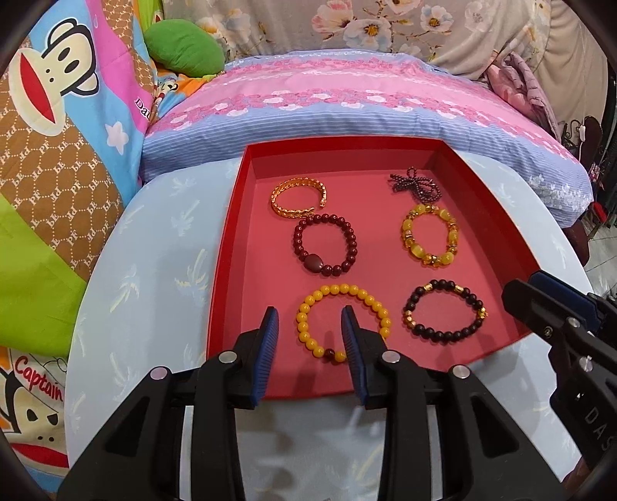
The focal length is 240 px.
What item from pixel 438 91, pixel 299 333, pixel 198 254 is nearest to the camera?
pixel 299 333

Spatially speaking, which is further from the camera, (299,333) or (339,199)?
(339,199)

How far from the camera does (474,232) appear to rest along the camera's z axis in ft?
0.673

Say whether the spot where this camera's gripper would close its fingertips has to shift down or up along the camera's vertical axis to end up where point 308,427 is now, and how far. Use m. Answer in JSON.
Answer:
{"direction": "down", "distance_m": 0.079}

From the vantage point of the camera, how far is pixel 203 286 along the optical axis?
0.622 ft

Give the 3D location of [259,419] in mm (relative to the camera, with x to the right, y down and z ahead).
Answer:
(-32, 112, 125)

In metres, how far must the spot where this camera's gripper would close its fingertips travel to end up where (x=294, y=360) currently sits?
0.046

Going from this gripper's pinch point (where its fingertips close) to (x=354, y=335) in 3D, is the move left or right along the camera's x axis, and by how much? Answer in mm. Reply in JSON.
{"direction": "right", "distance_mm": 20}

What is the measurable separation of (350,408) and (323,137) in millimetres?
253

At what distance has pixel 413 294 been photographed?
0.168m

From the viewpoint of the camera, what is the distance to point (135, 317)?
0.170 m

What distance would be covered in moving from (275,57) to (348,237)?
0.970 metres

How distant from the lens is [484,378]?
0.406ft

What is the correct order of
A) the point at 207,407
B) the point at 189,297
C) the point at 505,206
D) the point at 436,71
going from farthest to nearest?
1. the point at 436,71
2. the point at 505,206
3. the point at 189,297
4. the point at 207,407

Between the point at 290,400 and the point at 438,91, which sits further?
the point at 438,91

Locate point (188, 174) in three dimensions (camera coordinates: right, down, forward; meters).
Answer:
(-0.177, -0.113, 0.306)

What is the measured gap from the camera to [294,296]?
0.591 feet

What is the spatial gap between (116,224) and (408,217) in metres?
0.377

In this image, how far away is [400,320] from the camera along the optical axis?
16.1 centimetres

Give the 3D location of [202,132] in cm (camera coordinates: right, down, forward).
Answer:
(-17.4, -19.2, 32.7)

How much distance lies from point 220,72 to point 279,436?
0.969 meters

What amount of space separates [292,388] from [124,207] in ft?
1.151

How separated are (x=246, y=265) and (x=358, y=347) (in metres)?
0.136

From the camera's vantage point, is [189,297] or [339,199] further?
[339,199]

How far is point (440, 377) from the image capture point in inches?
2.67

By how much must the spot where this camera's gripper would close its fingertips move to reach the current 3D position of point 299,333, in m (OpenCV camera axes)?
(-0.006, 0.024, 0.031)

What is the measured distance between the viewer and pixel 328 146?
24.8cm
